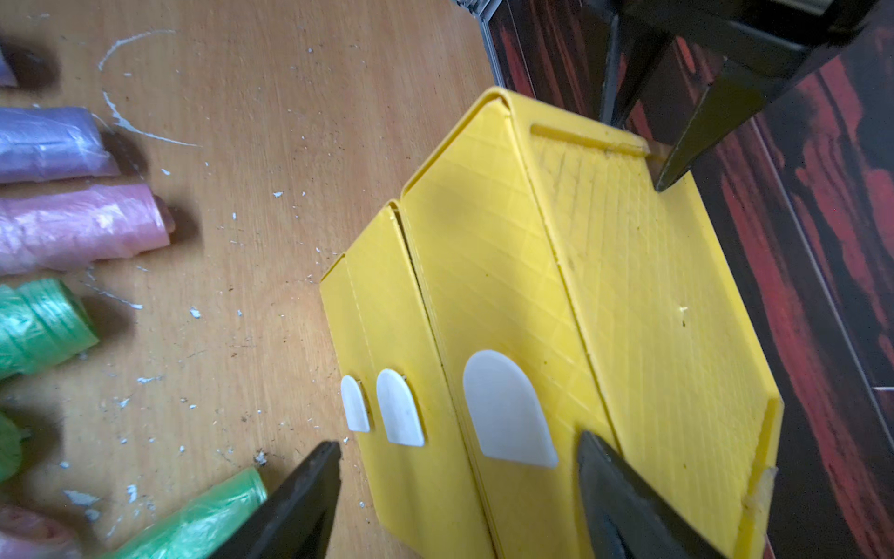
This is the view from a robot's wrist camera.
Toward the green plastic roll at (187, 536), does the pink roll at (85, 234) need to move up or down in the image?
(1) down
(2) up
1

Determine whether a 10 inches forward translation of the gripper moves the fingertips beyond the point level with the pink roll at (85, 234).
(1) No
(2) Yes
2

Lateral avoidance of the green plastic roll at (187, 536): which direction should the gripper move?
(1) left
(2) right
2

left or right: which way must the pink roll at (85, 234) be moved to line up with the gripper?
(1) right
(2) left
1

